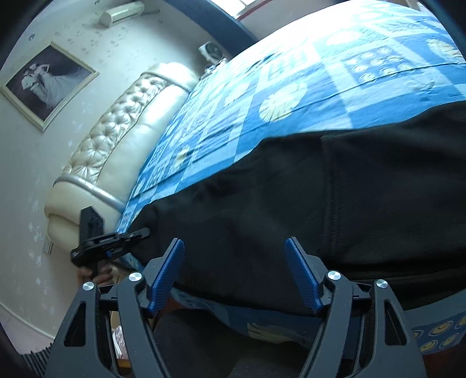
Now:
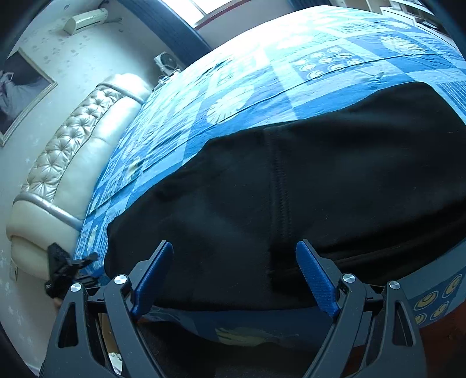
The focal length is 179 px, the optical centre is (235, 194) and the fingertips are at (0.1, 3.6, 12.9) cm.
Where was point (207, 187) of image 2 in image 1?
[262, 188]
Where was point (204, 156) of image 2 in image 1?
[259, 155]
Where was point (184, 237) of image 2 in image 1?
[234, 235]
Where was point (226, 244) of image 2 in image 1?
[276, 248]
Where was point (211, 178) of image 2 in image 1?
[266, 180]
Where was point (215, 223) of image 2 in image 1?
[267, 226]
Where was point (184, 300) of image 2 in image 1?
[224, 294]
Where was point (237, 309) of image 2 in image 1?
[275, 310]
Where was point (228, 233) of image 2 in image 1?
[279, 238]
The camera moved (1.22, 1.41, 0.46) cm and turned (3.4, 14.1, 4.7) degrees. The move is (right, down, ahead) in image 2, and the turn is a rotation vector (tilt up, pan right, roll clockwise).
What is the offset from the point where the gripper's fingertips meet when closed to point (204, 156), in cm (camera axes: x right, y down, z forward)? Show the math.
Match in image 1: (259, 155)
Lens distortion: small
Corrected for the turn = (259, 155) rotated by (-3.4, -14.1, -4.7) degrees = (212, 166)
Disparity in y = 166 − 156 = 10 px
Pixels from centre = 166 − 194 = -28 px
Depth = (focal length × move down − pixels from centre × move ahead) / disparity = (179 × 1.41 − (-28) × 0.46) / 10 = (252.39 − (-12.88)) / 10 = 265.27 / 10 = 26.5 cm
Right of the camera ≈ -4.8 cm
Down from the camera ≈ -5.9 cm
From the fingertips = (right, down, depth) − fingertips = (-4.8, -5.9, 26.5) − (0.1, 3.6, 12.9) = (-4.9, -9.5, 13.6) cm
Would the fingertips close on that exact spot? no
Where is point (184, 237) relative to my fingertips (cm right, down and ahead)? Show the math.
Match in image 1: (234, 235)
Lens distortion: too large to triangulate
Estimated depth ≈ 20.0 cm
Right of the camera ≈ -6.0 cm
Down from the camera ≈ 5.0 cm
From the fingertips = (right, down, depth) − fingertips = (-6.0, 5.0, 20.0) − (0.1, 3.6, 12.9) = (-6.1, 1.4, 7.1) cm
Would the fingertips close on that exact spot? no
